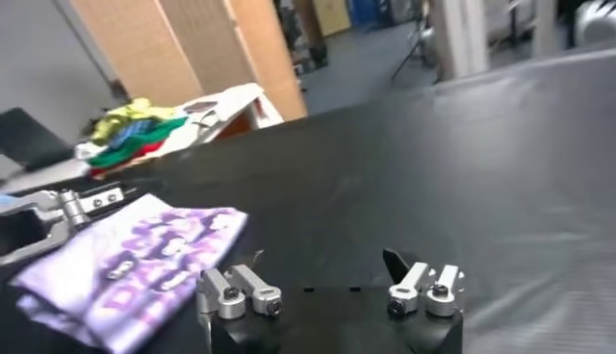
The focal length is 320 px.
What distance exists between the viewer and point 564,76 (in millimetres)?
437

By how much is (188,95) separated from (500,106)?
2437 mm

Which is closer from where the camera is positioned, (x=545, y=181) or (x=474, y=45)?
(x=545, y=181)

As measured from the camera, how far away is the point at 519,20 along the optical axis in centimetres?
290.8

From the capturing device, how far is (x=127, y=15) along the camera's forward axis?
2144 mm

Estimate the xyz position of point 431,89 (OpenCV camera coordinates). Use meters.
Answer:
(0.216, -0.164, 0.559)

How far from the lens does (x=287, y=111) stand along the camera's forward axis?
2.741 metres

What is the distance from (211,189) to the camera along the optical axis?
54.7 centimetres

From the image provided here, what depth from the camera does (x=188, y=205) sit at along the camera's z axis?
529 mm

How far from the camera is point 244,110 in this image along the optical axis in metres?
1.322

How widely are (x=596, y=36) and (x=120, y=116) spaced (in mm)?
2819

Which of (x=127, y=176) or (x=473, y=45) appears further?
(x=473, y=45)

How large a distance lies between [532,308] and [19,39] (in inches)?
184.67

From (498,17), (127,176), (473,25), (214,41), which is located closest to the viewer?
(127,176)

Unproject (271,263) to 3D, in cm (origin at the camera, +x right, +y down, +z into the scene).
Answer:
(-4.0, 8.5, 33.6)

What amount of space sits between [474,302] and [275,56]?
256.4 centimetres

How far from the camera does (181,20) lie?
2.198 metres
